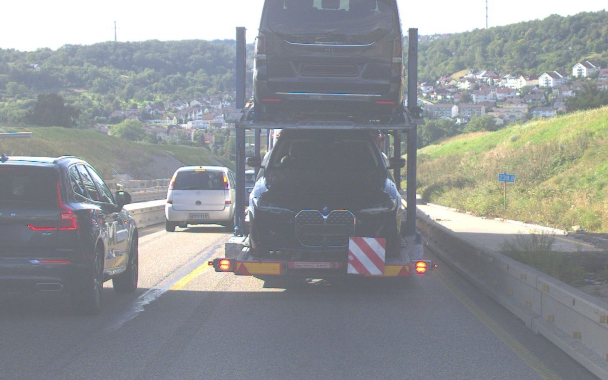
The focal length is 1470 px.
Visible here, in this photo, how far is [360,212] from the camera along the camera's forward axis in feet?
54.4

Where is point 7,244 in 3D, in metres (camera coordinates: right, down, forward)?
(-2.74, 0.50, 13.61)

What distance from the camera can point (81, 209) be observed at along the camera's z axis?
1390 centimetres

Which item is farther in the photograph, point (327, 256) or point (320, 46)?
point (327, 256)

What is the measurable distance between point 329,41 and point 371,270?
2.74 meters

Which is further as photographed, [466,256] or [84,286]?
[466,256]

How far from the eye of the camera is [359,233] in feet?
54.6

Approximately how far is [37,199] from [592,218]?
2665 cm

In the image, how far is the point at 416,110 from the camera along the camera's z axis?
59.3ft

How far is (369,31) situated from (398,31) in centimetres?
35

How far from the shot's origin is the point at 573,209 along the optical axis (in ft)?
140

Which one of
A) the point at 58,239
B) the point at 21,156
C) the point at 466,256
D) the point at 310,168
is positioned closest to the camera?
the point at 58,239

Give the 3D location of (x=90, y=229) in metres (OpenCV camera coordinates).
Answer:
(-2.00, 0.37, 13.84)

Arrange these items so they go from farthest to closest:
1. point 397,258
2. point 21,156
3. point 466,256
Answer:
point 466,256 > point 397,258 > point 21,156

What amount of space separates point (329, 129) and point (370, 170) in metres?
0.75

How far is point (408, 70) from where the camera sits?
56.7ft

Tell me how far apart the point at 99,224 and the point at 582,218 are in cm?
2712

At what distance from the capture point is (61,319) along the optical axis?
1430 centimetres

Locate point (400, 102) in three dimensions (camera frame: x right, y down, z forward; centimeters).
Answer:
(115, -103, 1736)

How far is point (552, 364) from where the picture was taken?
1136cm

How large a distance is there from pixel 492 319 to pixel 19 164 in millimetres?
4876

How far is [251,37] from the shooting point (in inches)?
795

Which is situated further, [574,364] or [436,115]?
[436,115]
